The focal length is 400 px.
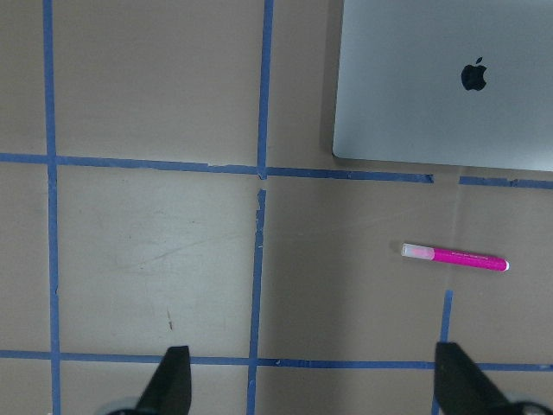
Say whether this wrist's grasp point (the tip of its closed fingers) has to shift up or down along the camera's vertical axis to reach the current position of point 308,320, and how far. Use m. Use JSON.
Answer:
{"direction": "down", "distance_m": 0.081}

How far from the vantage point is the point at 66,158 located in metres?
0.46

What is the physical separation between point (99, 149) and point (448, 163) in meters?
0.40

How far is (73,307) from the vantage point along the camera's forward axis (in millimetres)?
484

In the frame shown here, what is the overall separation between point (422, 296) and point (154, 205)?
13.64 inches

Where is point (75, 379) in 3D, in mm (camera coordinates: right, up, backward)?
(-253, -212, -497)

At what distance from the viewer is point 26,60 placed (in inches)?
17.39

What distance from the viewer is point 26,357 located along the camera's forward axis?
0.49 metres

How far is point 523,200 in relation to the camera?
489 millimetres

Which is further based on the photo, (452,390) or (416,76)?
(416,76)

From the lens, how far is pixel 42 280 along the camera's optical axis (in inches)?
18.80

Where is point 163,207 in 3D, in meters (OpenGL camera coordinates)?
(-0.135, 0.002, -0.472)

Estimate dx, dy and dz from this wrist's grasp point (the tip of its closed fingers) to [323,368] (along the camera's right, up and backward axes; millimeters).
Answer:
(44, -145, -349)

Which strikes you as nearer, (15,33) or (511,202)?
(15,33)

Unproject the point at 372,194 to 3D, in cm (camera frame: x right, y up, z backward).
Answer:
(11.3, 1.7, -48.1)

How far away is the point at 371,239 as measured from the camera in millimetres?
488

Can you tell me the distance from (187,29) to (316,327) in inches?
15.03

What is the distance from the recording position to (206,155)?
46.6cm

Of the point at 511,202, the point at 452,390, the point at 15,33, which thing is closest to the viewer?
the point at 452,390

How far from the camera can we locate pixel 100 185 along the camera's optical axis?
0.47 metres

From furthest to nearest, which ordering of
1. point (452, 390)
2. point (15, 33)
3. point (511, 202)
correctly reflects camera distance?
point (511, 202) → point (15, 33) → point (452, 390)

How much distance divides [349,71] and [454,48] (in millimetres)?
121

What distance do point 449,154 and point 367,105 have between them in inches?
4.44

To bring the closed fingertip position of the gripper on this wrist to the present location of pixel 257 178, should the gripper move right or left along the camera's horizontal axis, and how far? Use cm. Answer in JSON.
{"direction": "left", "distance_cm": 3.8}

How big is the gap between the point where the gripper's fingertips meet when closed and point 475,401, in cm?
6.4

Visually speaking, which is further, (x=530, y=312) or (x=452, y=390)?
(x=530, y=312)

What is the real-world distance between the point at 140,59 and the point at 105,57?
38mm
